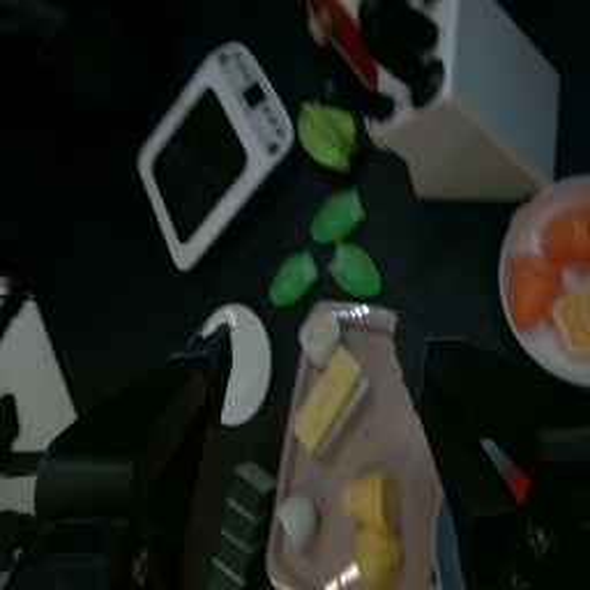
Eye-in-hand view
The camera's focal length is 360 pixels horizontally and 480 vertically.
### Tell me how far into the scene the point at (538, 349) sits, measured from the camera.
0.286 meters.

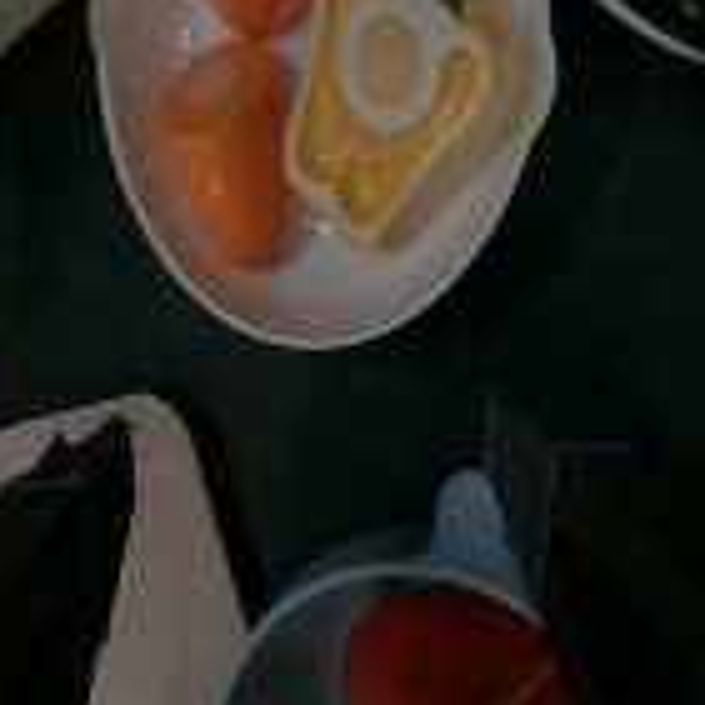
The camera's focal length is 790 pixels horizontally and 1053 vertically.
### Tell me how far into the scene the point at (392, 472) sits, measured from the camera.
0.217 meters.

